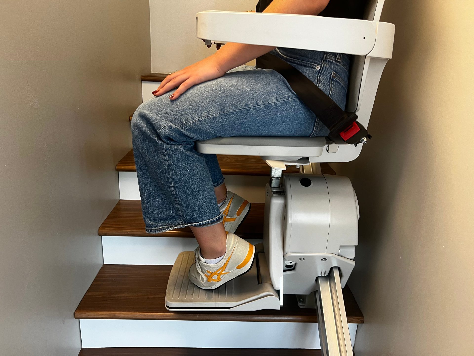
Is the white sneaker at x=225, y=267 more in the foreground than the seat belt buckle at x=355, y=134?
no
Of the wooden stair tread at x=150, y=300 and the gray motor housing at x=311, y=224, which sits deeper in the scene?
the wooden stair tread
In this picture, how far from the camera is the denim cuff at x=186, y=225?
5.0 ft
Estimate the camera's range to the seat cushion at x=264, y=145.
4.7 ft
